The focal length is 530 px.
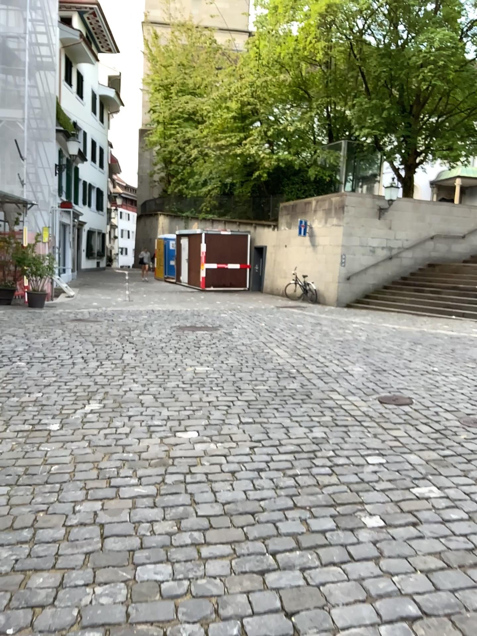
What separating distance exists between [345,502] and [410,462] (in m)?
0.77

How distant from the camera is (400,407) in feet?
15.1

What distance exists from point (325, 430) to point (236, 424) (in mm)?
675

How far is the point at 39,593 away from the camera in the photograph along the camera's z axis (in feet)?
6.74

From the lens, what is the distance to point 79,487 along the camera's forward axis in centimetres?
295

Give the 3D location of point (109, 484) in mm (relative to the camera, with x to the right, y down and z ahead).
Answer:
(-730, 943, 2984)

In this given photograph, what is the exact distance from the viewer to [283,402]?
15.4 feet

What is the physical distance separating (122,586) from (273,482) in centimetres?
117

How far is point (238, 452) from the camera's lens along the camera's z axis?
3512 millimetres

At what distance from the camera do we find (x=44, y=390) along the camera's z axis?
484cm

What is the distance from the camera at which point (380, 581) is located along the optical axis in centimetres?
215

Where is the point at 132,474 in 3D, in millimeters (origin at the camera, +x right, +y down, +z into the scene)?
(-632, 928, 3121)

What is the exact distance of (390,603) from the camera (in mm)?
2018

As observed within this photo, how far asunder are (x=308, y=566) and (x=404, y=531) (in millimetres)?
569

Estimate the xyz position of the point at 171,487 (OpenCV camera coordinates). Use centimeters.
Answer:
(-38, 95, 297)

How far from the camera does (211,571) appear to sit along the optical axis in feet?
7.23
